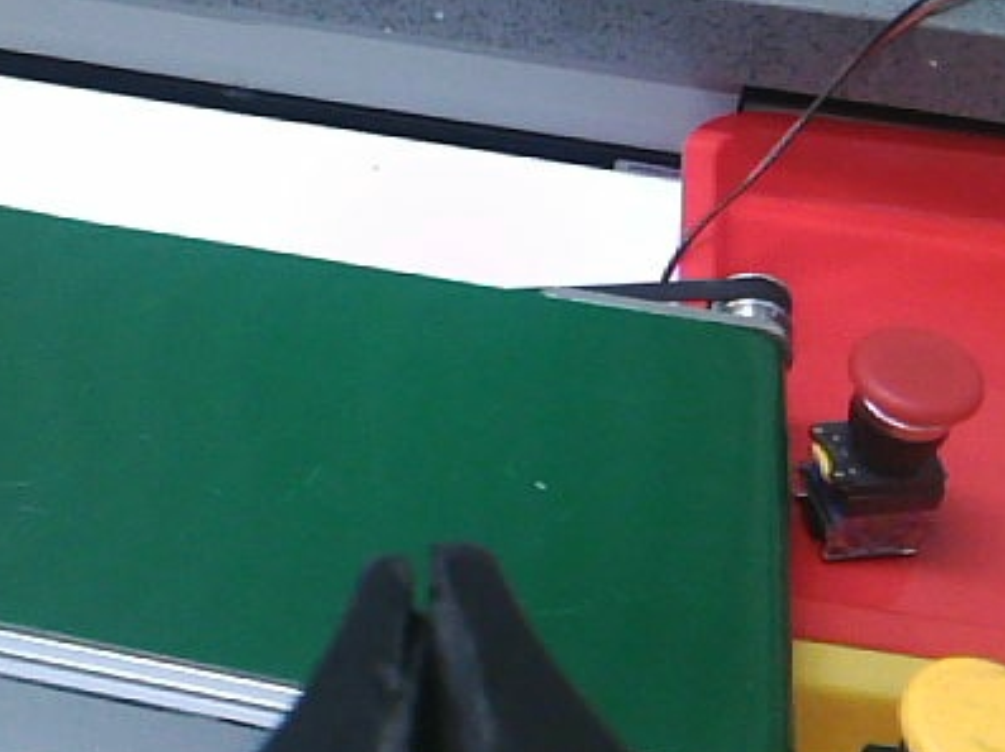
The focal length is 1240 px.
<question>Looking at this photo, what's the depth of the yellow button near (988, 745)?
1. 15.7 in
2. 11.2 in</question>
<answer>2</answer>
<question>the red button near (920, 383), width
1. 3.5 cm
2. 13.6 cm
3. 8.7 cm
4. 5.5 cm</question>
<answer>1</answer>
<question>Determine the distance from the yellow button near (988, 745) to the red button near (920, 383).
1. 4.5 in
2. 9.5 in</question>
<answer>1</answer>
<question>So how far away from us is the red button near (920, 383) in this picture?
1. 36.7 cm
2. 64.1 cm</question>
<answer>1</answer>
